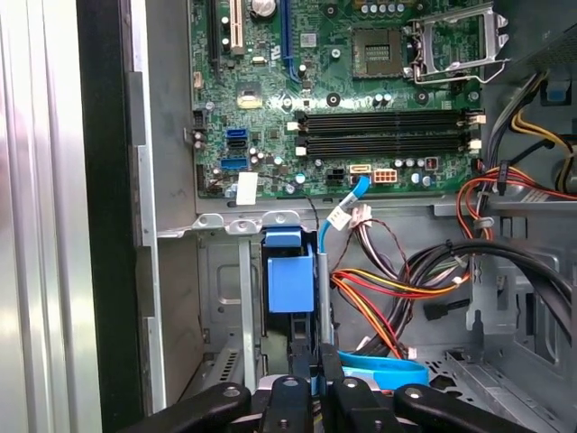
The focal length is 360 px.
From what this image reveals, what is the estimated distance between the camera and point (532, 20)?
0.24 meters

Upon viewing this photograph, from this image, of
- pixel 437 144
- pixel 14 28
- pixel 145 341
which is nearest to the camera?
pixel 145 341

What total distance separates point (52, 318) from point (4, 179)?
137 millimetres

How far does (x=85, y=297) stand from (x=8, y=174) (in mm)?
133

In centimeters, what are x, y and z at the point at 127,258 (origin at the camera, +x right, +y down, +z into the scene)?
(-6.9, 1.6, 15.1)

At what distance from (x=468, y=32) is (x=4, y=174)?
0.43 m

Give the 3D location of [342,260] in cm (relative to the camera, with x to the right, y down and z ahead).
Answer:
(4.7, 3.4, 31.5)

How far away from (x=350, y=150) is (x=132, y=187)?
0.629 ft

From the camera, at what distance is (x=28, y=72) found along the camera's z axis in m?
0.32

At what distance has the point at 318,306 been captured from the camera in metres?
0.18

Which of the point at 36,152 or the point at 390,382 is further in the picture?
the point at 36,152

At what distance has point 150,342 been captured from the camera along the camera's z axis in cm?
15.8

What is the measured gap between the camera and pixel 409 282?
263mm

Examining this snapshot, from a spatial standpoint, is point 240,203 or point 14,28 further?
point 14,28

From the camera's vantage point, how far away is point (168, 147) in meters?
0.25

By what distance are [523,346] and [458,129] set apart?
0.572ft

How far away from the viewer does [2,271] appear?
0.33 m

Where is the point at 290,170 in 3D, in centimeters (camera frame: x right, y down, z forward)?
(0.2, -4.3, 30.2)

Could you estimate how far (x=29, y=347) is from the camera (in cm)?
33.2

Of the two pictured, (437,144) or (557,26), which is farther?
(437,144)

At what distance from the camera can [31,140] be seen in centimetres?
32.4

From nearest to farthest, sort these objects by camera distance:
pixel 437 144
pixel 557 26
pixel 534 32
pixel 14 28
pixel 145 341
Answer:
1. pixel 145 341
2. pixel 557 26
3. pixel 534 32
4. pixel 437 144
5. pixel 14 28

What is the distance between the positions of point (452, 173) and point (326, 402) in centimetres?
24.5
